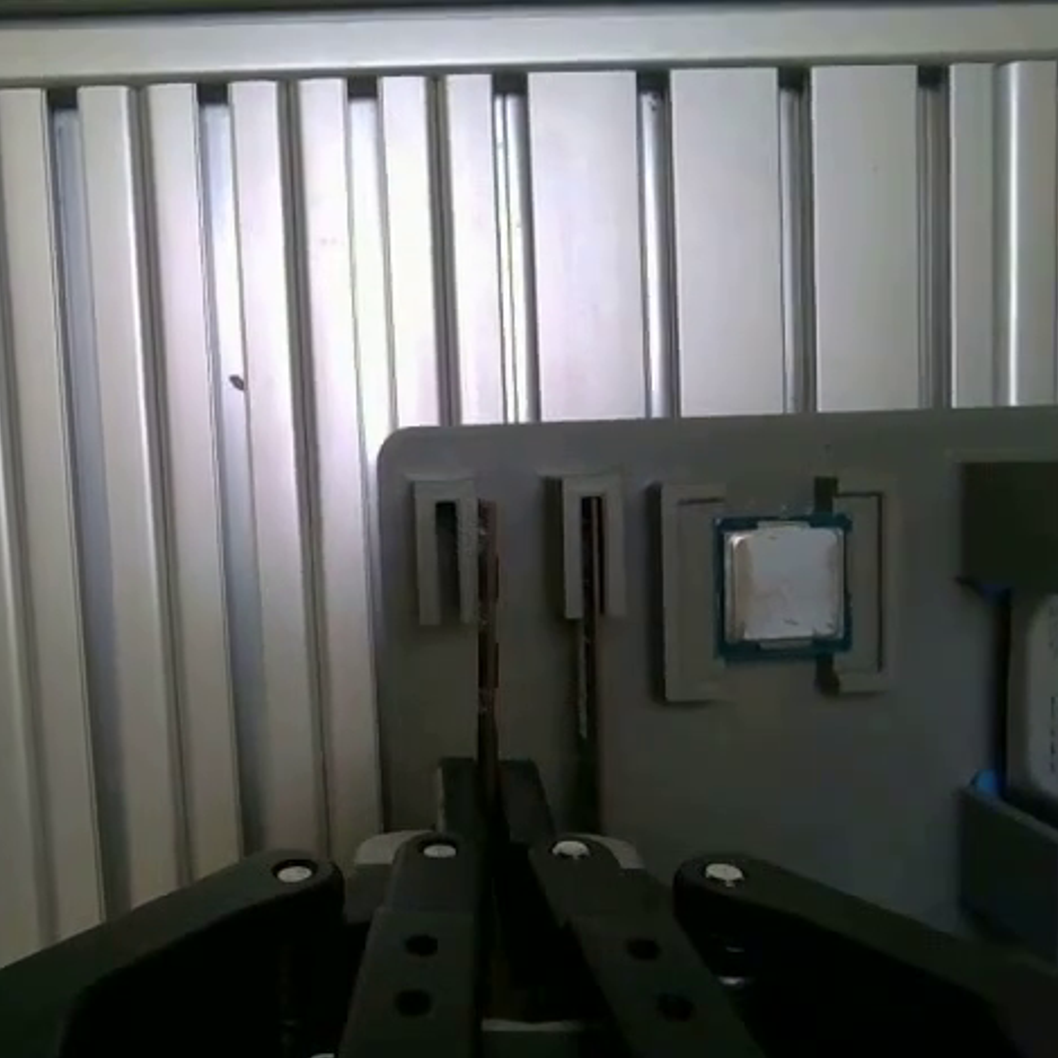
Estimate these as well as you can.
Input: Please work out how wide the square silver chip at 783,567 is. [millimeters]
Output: about 32 millimeters
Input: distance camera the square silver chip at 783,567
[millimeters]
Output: about 231 millimeters
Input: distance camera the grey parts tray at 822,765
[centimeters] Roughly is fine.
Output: about 25 centimeters
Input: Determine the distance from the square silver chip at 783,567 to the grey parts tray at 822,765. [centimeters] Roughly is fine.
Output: about 6 centimeters
